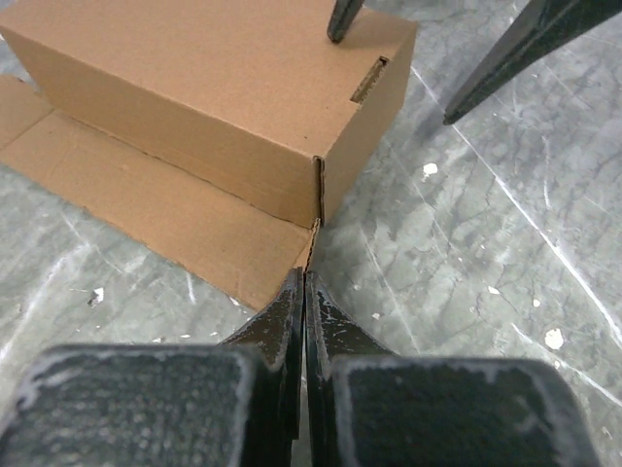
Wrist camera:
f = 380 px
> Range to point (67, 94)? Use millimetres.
About 191 millimetres.
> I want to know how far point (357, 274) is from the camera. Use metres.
Its depth is about 0.17 metres.
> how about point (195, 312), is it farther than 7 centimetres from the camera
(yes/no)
yes
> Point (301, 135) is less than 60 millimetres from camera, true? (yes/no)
no
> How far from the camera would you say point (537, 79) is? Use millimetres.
Depth: 223 millimetres.
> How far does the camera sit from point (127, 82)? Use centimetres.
About 16 centimetres from the camera.
